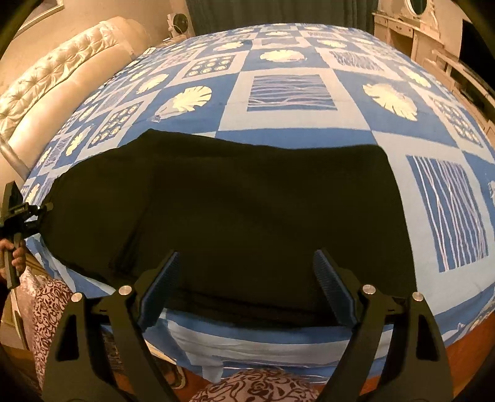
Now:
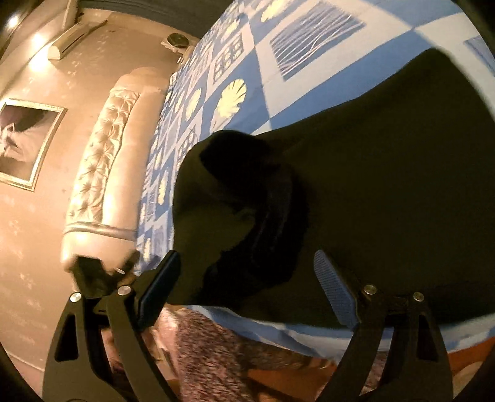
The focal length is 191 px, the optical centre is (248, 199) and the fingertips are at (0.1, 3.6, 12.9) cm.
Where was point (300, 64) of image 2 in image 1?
[268, 107]
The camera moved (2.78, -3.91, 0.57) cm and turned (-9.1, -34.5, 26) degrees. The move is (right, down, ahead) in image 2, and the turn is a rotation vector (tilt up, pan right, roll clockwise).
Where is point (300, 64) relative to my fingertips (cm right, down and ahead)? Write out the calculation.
Same point in image 1: (268, 107)
Lens distortion: too large to triangulate
Depth by eye ~ 20.2 cm
Right of the camera ~ 7.0 cm
Down from the camera ~ -18.2 cm
From the fingertips = (right, down, depth) - fingertips = (7.0, -18.2, 20.2) - (0.1, 3.6, 12.9) = (6.9, -21.8, 7.3) cm
Would closing now pinch that exact spot? no
